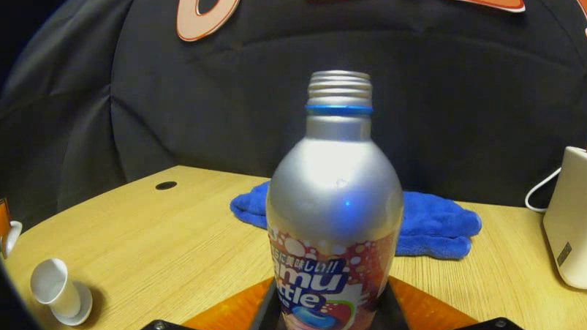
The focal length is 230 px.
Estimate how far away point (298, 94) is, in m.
0.377
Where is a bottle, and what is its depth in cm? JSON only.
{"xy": [333, 192], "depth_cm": 7.8}
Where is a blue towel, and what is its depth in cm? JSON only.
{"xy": [437, 227], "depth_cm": 24.9}
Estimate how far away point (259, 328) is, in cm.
8.3
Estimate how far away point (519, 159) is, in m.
0.297
